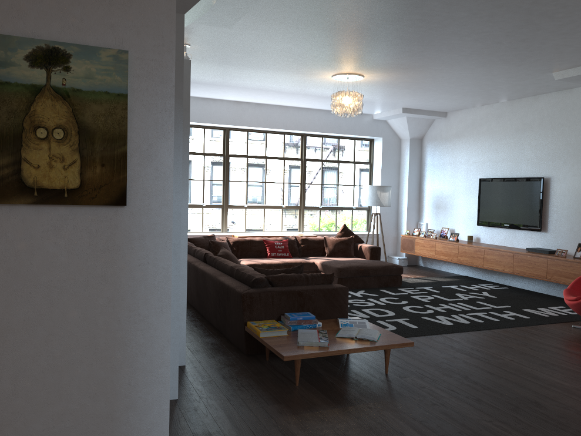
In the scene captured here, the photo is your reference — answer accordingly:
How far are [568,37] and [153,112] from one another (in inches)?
181

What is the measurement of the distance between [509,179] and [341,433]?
254 inches

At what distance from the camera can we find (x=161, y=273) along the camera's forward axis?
214cm

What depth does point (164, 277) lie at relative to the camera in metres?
2.15

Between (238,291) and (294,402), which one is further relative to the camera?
(238,291)

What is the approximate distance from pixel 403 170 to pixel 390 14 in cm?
620

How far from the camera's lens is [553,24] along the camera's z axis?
472 centimetres

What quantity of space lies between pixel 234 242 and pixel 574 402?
559cm

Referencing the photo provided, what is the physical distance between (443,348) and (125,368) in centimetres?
350

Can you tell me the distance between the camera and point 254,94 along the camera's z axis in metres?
8.57

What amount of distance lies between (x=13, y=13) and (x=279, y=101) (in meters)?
7.46

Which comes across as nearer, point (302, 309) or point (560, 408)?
point (560, 408)

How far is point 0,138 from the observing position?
73.2 inches

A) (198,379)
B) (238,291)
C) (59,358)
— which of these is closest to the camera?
(59,358)

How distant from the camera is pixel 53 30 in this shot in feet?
6.35

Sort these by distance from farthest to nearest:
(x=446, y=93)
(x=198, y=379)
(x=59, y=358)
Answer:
1. (x=446, y=93)
2. (x=198, y=379)
3. (x=59, y=358)

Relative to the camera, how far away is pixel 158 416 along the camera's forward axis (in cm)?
217

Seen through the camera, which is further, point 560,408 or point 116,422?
point 560,408

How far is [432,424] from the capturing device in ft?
10.6

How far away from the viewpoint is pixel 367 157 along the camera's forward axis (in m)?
10.8

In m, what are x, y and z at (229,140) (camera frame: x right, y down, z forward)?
(-1.11, -1.43, 9.60)

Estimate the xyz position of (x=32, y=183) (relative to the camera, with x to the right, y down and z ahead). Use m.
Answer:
(-0.95, -0.13, 1.91)

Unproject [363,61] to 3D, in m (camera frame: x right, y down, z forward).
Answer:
(0.87, -1.87, 6.24)
